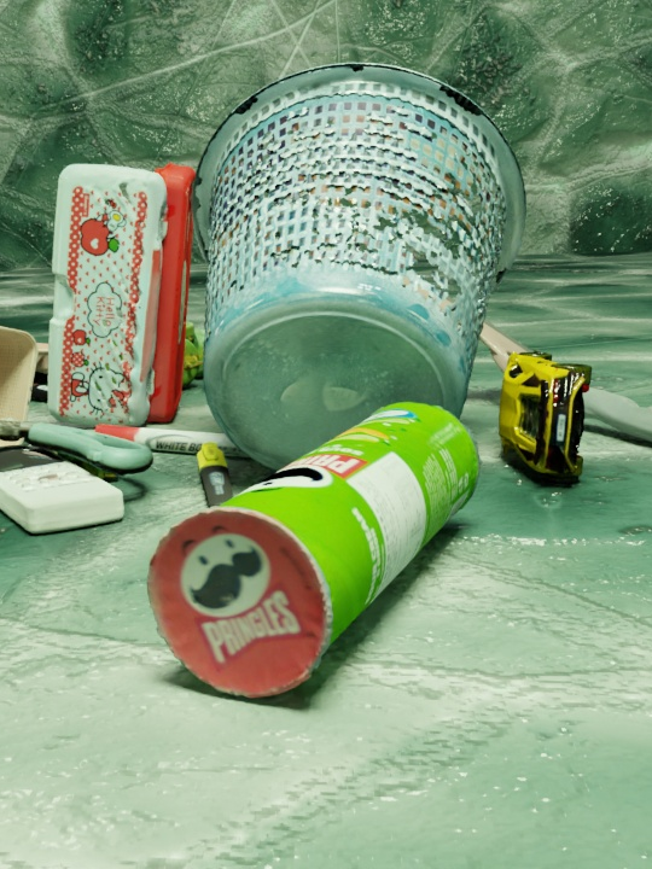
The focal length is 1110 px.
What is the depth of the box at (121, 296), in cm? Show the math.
Edge pixels: (123, 166), (110, 424)
Real size ≈ 20.2 cm
Apparent size = √((123 − 110)² + (424 − 166)²) = 258 px
Distance from the camera = focal length × real size / apparent size = 1110 × 20.2 / 258 = 86.9 cm
